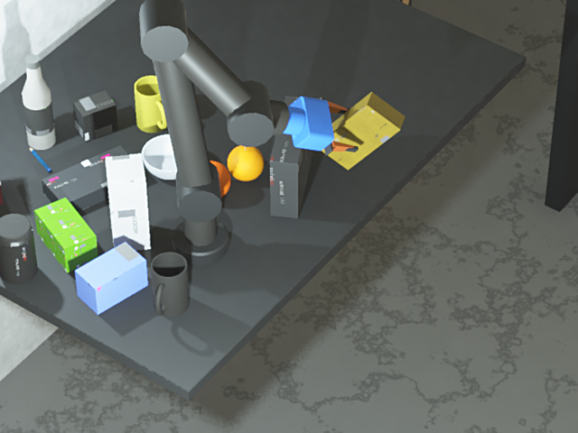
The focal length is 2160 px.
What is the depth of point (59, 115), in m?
4.747
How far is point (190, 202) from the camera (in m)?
4.298
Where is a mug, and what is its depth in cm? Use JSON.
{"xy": [149, 105], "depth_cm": 465.1}
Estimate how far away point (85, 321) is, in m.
4.304
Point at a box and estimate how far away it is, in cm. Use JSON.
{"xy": [66, 234], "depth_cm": 438.1}
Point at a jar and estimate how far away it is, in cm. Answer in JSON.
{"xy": [17, 249], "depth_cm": 430.3}
